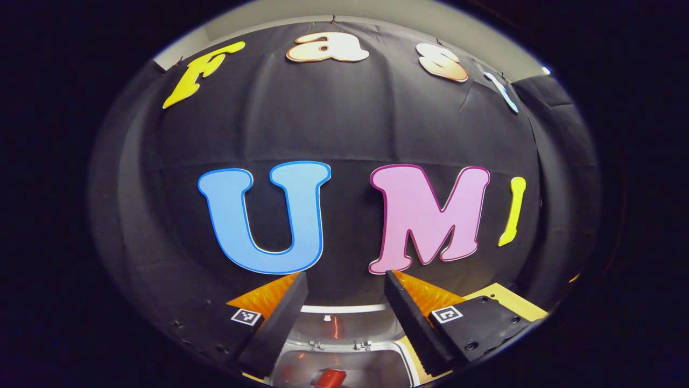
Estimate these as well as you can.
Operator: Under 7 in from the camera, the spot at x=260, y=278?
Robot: No.
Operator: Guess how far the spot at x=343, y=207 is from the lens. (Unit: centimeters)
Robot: 36.6 cm.
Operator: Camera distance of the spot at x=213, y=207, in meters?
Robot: 0.326 m.
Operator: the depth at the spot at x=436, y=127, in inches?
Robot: 13.7 in.
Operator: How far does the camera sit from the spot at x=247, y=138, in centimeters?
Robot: 31.2 cm.
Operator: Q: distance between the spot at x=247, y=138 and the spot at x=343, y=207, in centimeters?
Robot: 27.6 cm.
